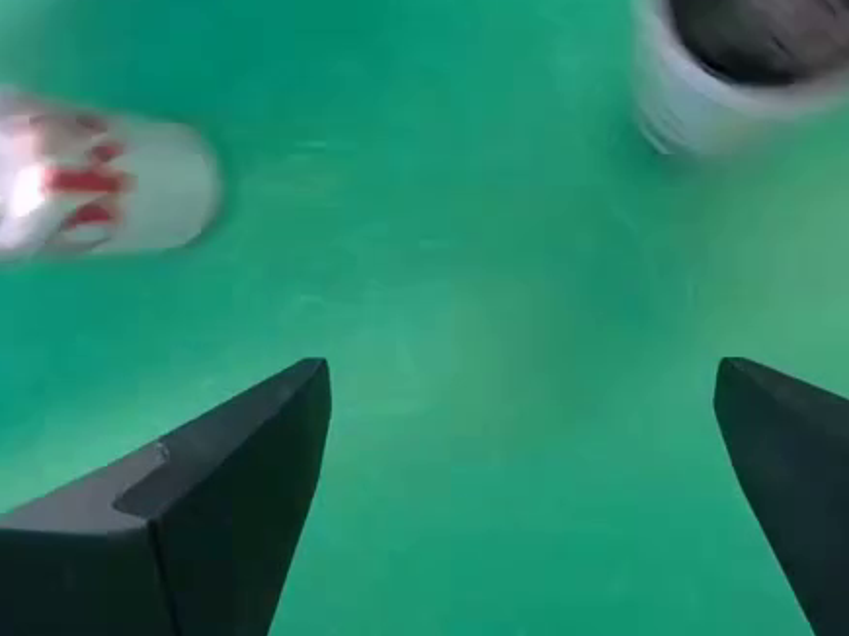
### Is 0.1 metres more than the distance from the fingertips to the silver diet coke can at (10, 176)?
no

